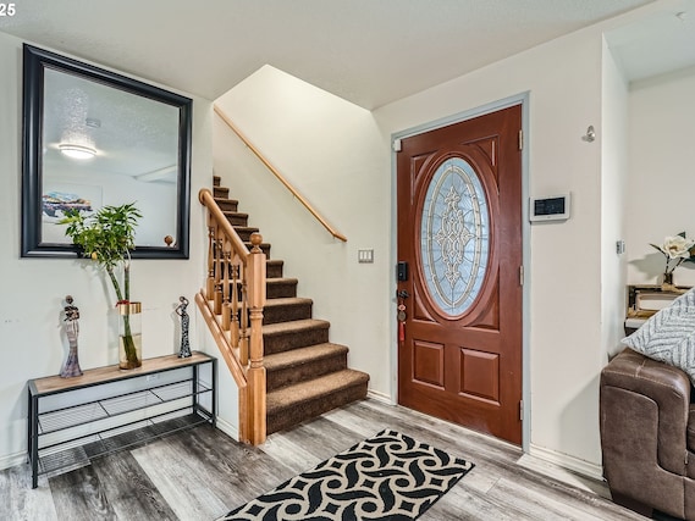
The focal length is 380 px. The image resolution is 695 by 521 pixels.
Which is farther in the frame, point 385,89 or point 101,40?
point 385,89

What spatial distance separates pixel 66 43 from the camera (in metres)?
2.18

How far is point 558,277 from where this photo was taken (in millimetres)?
2139

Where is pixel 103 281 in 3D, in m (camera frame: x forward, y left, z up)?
(2.45, 1.58, -0.13)

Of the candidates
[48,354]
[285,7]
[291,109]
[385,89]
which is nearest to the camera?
[285,7]

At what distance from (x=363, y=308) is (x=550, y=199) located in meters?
1.64

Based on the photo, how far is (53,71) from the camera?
2225 millimetres

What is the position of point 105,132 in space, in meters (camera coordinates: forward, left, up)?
(2.44, 1.56, 0.83)

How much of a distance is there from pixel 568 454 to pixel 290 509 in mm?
1540

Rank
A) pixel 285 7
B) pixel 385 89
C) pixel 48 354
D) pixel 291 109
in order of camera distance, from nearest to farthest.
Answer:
pixel 285 7 → pixel 48 354 → pixel 385 89 → pixel 291 109

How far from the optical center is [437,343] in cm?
270

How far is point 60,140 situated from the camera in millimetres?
2260

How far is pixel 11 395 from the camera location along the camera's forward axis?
2129 mm

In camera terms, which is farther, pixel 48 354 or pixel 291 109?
pixel 291 109

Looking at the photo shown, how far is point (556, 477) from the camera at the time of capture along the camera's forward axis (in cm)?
200

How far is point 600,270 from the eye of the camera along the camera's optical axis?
6.56 feet

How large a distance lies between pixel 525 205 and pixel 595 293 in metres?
0.62

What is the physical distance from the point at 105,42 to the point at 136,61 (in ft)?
0.72

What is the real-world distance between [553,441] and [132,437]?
103 inches

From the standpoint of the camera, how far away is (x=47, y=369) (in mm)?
2245

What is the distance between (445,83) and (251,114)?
2.59 m

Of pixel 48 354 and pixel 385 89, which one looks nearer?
pixel 48 354

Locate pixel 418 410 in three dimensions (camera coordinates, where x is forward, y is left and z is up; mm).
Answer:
(2834, -535, -1133)
